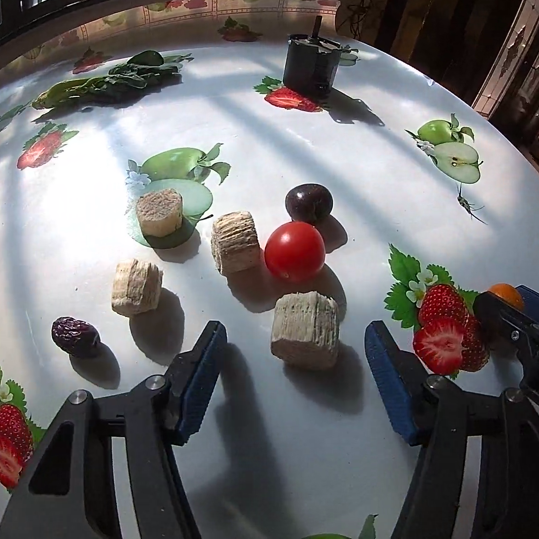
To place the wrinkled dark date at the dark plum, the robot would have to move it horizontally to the right in the image.
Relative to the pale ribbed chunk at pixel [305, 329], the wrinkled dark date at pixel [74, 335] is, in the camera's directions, 100mm to the left, 8mm down and 11mm back.
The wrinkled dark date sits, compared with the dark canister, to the left in the photo.
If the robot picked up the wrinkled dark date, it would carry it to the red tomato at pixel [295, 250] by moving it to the right in the frame.
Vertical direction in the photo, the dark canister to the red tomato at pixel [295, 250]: down.
